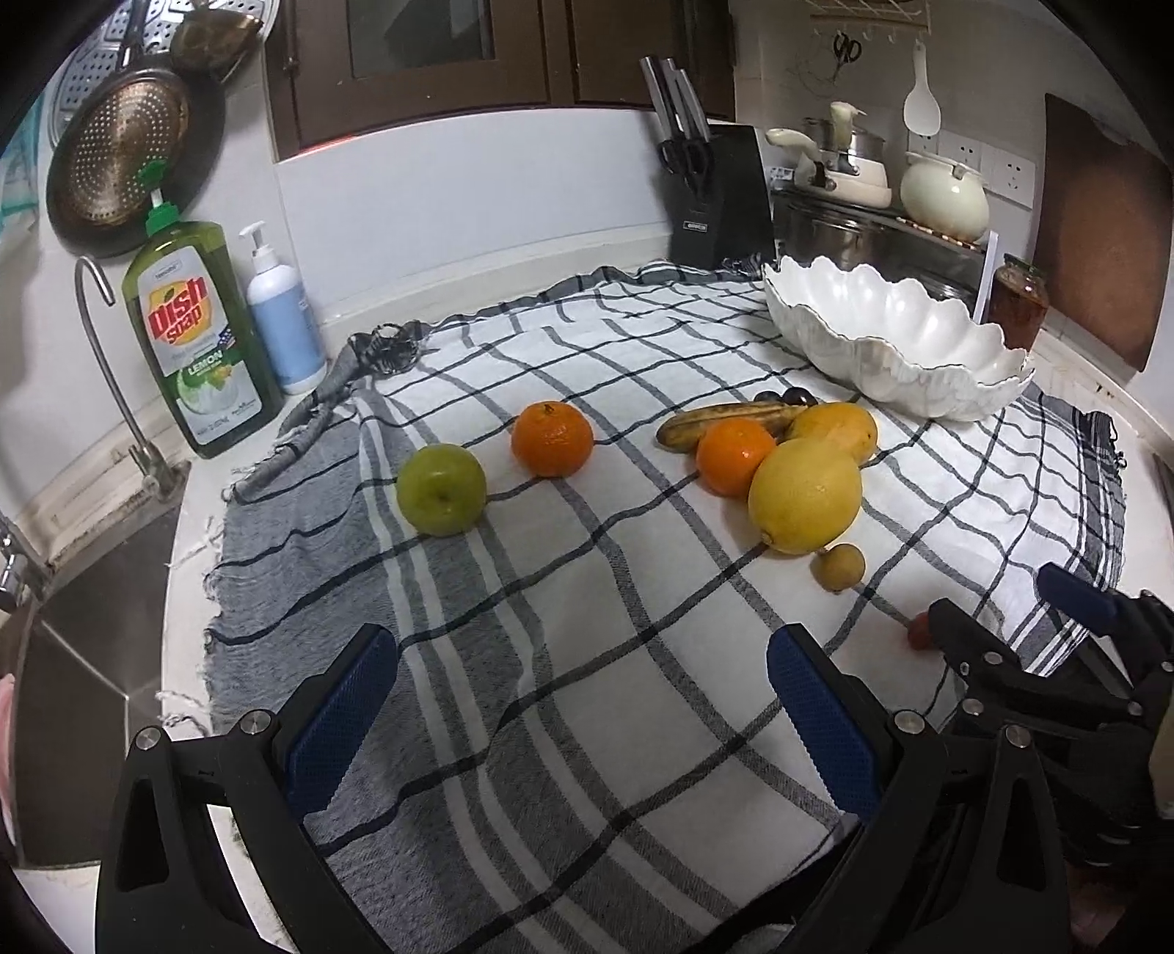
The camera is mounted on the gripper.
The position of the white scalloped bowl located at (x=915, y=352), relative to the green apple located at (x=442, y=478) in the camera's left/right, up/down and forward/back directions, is 43.5 cm right, 15.1 cm up and 16.1 cm forward.
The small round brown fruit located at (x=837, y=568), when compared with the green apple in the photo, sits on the right.
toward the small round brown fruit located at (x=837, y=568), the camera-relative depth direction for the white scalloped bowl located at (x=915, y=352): closer
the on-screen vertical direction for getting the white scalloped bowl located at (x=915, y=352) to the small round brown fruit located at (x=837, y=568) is down
